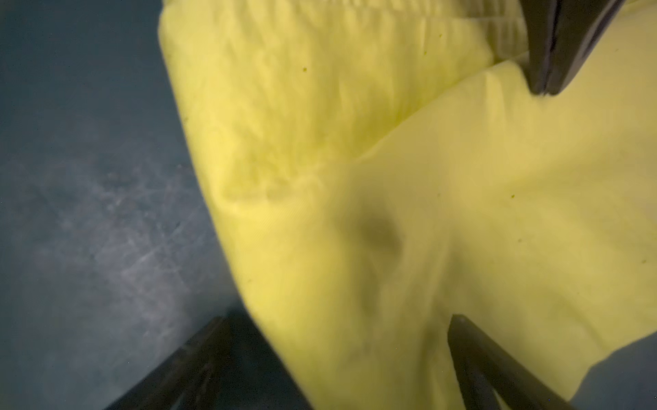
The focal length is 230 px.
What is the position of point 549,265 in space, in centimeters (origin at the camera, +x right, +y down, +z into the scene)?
(11.3, 3.1, 12.0)

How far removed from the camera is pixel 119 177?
0.10m

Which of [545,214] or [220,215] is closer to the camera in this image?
[220,215]

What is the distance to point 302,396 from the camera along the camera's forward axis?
10.6cm

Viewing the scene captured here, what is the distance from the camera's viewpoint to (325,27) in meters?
0.10

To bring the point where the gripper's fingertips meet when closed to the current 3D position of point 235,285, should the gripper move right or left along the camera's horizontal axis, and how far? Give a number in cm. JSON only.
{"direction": "left", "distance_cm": 4.4}

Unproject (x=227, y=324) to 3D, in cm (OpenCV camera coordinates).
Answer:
(-4.4, 4.9, 9.8)

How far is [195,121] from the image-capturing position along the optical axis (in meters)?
0.10

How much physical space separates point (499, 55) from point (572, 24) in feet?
0.10

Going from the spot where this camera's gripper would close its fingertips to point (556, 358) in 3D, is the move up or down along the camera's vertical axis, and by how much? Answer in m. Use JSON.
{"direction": "down", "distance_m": 0.023}

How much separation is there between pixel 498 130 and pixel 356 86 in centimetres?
7.7

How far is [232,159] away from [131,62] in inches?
2.44

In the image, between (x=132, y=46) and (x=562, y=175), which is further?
(x=562, y=175)

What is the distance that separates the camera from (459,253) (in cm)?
11.1

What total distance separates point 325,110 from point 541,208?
4.83 inches

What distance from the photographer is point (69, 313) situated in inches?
3.40

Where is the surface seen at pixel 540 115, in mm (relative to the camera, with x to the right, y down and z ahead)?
(112, -44, 123)

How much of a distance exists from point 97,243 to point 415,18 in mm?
168

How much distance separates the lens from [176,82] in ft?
0.32

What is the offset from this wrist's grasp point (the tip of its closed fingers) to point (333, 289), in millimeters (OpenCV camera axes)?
(0, -15, 5)

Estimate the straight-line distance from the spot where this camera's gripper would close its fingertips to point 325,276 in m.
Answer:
0.02

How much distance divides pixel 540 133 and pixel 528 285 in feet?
0.25

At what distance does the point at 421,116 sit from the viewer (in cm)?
11.2

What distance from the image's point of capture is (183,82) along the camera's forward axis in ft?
0.32

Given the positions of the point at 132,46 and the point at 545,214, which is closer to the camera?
the point at 132,46
